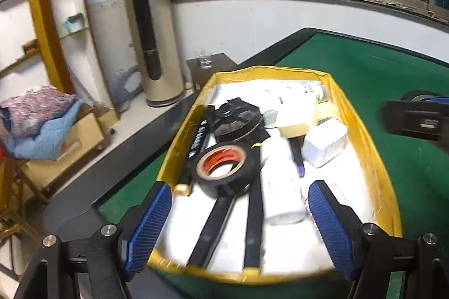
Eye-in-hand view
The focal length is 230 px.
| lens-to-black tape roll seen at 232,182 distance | 7.1 in |
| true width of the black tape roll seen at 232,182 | 2.1 in |
